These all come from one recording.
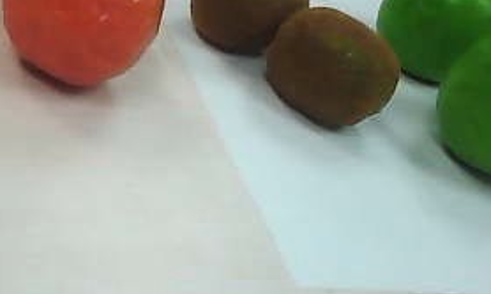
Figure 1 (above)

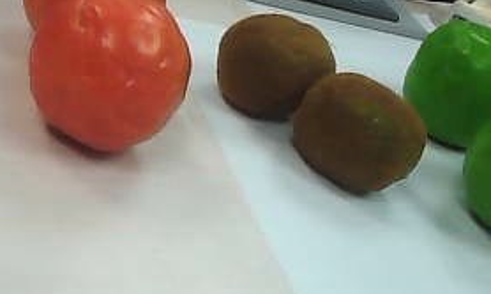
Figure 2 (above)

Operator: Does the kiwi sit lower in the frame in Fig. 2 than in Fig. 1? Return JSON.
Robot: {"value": "yes"}
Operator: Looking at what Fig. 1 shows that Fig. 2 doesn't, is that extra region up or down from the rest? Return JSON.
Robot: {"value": "down"}
